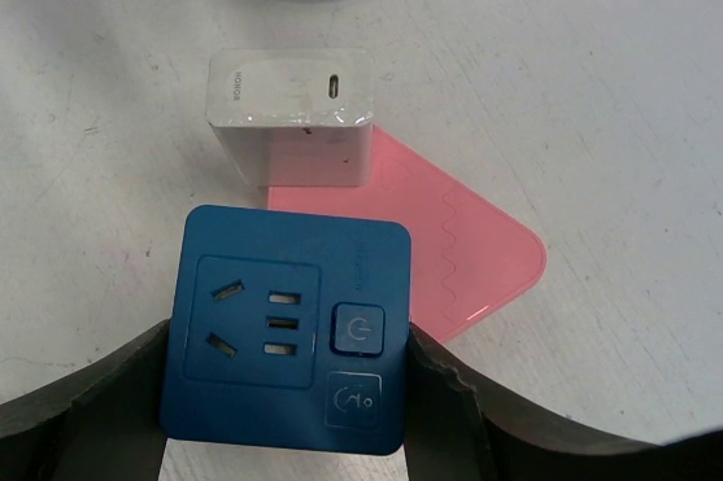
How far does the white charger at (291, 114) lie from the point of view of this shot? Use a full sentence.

Measured from the camera, the white charger at (291, 114) is 163 millimeters away.

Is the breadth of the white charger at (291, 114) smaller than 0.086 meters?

Yes

